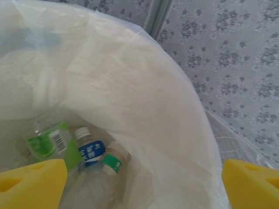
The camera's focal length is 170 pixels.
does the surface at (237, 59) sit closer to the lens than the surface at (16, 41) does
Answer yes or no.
no
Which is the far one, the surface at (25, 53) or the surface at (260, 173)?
surface at (25, 53)
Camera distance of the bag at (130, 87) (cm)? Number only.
21.6
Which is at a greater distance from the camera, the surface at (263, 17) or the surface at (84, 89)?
surface at (263, 17)
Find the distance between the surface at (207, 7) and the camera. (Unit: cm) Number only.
35.4
